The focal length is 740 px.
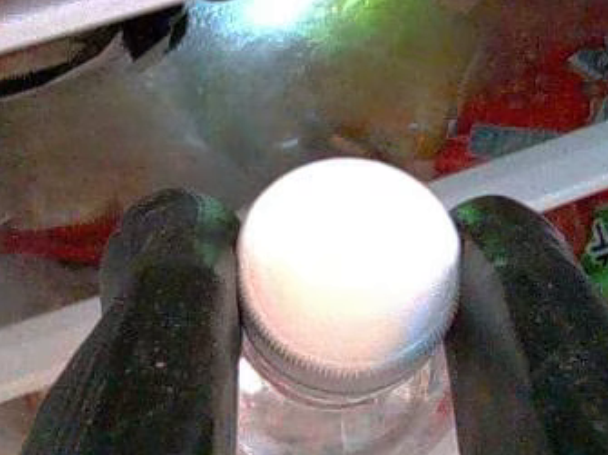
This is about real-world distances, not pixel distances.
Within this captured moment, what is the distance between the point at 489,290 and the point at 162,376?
36 millimetres

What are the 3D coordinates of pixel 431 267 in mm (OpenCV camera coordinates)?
(15, 5, 88)

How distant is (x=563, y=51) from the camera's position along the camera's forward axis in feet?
1.54

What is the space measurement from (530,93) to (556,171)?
0.13m

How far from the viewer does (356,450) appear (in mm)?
118

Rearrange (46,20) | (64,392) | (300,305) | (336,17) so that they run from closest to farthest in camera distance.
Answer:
(64,392), (300,305), (46,20), (336,17)

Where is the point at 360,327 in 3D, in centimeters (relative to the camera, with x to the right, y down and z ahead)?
(0.6, 1.1, 8.6)

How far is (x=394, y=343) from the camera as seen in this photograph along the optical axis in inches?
3.37

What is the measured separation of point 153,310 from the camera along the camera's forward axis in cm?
7.1

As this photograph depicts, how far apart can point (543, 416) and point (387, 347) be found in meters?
0.03

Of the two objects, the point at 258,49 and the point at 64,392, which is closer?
the point at 64,392

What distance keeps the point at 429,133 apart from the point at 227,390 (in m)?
0.42

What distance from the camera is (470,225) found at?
0.296 feet

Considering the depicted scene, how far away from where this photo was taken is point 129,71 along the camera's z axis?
0.53 metres

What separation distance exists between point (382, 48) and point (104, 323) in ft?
1.45

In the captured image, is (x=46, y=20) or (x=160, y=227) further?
(x=46, y=20)

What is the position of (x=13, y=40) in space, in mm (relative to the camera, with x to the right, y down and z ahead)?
(-79, -51, 198)

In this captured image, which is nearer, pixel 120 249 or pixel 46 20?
pixel 120 249

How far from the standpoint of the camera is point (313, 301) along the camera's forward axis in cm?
8.6

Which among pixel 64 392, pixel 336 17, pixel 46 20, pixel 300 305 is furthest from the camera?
pixel 336 17

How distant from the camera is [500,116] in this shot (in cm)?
46.1

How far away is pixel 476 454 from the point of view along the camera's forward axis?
86 mm

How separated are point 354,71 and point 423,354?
0.42 metres
